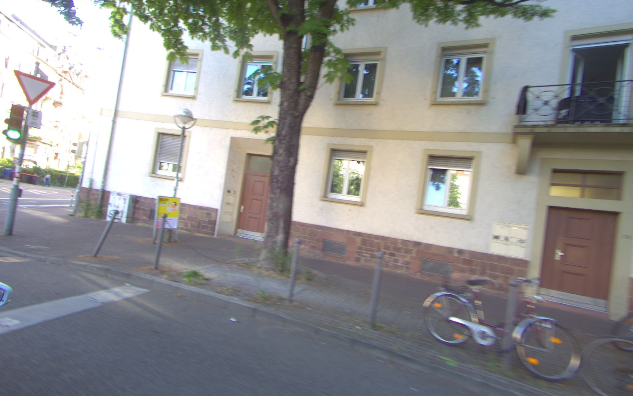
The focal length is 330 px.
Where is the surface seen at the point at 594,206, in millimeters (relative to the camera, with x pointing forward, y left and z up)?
(7450, -6345, 2)

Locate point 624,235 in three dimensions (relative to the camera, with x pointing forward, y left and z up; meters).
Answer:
(7.14, -6.73, -0.60)

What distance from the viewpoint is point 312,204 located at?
10594 mm

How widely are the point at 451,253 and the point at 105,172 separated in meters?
12.5

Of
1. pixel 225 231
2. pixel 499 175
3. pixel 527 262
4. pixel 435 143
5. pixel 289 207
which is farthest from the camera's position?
pixel 225 231

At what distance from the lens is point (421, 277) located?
9.05 meters

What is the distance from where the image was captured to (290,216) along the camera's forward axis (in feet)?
23.4

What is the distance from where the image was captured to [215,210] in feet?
37.9

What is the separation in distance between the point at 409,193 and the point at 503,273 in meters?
3.07

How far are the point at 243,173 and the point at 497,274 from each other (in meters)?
8.74

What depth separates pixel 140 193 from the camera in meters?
12.3

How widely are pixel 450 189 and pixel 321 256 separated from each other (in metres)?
4.26

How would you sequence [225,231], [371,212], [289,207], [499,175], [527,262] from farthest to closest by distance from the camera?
[225,231], [371,212], [499,175], [527,262], [289,207]

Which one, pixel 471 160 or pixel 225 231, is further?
pixel 225 231

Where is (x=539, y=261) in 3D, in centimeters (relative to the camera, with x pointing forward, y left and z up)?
(789, -537, -127)

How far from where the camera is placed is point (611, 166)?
7355mm

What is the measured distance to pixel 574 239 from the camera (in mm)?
7787

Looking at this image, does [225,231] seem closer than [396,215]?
No

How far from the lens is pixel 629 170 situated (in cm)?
721

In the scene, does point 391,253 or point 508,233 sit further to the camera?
point 391,253

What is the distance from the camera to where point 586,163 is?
24.9ft

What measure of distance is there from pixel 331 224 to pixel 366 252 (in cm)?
139

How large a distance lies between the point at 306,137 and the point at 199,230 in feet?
16.4
